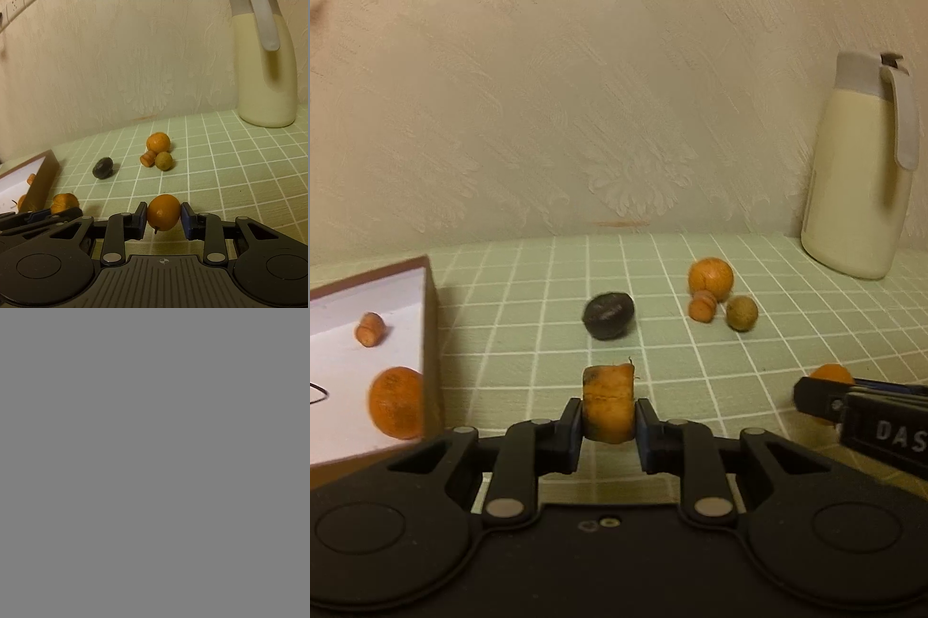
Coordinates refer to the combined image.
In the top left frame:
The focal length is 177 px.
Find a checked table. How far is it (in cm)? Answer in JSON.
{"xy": [235, 177], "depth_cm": 21.0}
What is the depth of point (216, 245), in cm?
6.5
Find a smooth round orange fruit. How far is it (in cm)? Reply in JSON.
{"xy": [164, 212], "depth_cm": 12.6}
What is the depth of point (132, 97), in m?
0.415
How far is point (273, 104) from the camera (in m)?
0.252
